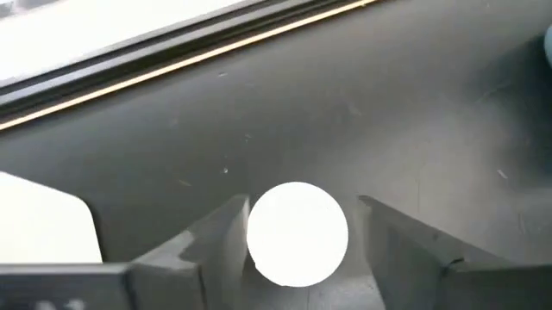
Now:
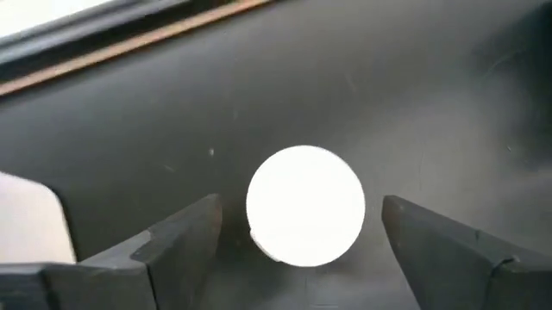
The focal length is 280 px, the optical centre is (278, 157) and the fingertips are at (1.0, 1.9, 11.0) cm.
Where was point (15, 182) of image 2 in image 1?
[54, 194]
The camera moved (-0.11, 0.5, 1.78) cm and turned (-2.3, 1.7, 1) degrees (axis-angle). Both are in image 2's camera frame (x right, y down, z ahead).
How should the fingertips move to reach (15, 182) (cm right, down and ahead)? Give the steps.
In image 1: (54, 194)
Lens distortion: small
With the camera's turn undone = (54, 194) rotated by (2.3, -1.7, -1) degrees = (42, 187)
Disparity in x = 42 − 15 = 27 px
Pixels from centre = 42 − 278 = -236 px
Depth = (focal length × move right − pixels from centre × move ahead) / disparity = (280 × (-0.11) − (-236) × 1.78) / 27 = (-30.8 − (-420.08)) / 27 = 389.28 / 27 = 14.4 cm
Right of the camera ≈ -13.7 cm
Down from the camera ≈ 1.3 cm
Offset = (right, down, depth) − fingertips = (-13.7, 1.3, 14.4) − (1.0, 1.9, 11.0) = (-14.7, -0.6, 3.4) cm
Between the fingers? no
